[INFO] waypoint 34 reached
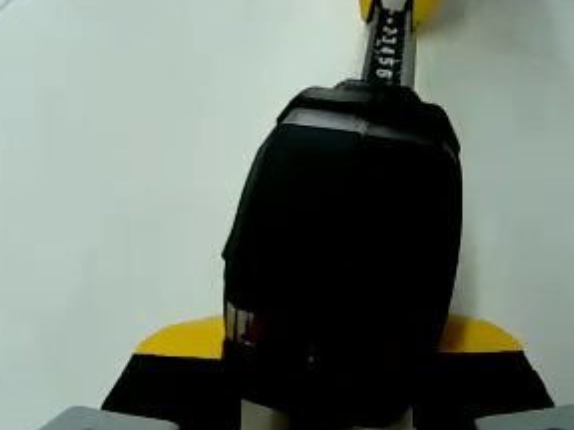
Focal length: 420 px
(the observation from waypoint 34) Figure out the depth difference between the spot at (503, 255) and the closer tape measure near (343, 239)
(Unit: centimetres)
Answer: ~7.9 centimetres
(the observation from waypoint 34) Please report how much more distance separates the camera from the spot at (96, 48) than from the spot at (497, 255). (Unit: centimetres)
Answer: ~10.1 centimetres
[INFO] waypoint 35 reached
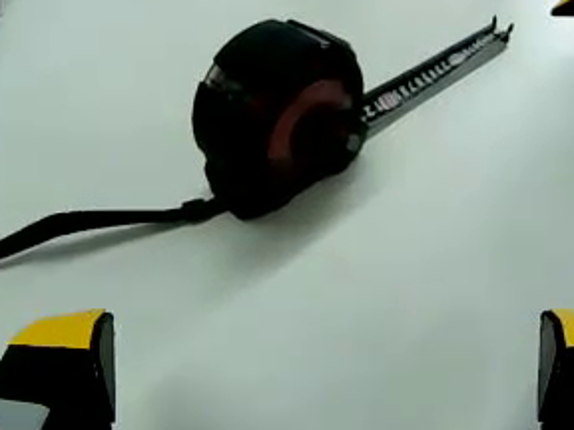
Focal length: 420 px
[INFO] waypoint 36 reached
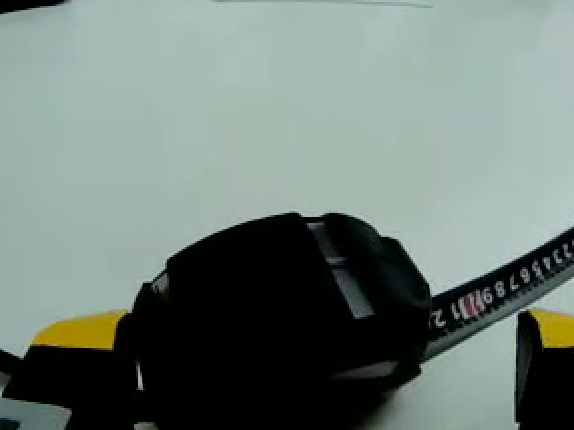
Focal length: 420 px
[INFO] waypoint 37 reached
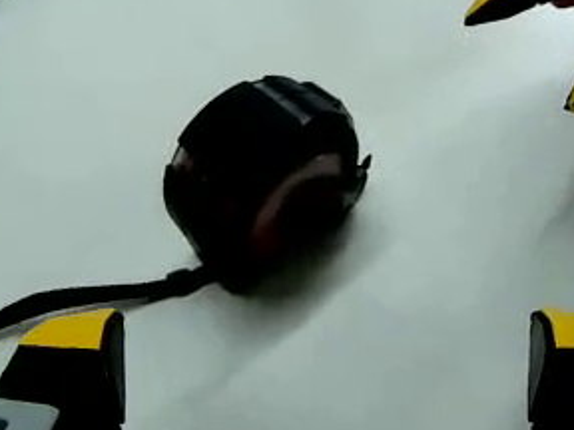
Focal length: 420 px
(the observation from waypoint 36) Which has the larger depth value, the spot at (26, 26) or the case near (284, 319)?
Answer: the spot at (26, 26)
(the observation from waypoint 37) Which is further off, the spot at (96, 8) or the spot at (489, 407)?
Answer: the spot at (96, 8)
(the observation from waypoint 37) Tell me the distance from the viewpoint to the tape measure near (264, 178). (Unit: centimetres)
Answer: ~14.5 centimetres
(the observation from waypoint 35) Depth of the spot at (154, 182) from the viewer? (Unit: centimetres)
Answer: ~22.1 centimetres
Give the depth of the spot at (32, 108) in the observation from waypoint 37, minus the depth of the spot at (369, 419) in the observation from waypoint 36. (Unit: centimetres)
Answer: 12.5 centimetres
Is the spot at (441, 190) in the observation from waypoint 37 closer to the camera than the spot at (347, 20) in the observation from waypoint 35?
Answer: yes
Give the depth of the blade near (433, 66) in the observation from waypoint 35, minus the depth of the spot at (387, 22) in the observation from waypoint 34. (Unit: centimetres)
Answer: 7.4 centimetres
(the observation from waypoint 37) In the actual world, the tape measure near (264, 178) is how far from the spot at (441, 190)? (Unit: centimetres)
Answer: ~13.3 centimetres
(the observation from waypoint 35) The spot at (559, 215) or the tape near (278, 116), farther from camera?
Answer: the spot at (559, 215)
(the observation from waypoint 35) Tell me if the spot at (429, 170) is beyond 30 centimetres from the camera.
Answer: no
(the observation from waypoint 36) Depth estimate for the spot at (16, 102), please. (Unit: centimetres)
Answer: ~24.3 centimetres
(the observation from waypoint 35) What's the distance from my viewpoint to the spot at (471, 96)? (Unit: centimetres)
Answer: ~28.9 centimetres
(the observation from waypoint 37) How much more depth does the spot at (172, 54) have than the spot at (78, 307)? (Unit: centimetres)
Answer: ~13.3 centimetres
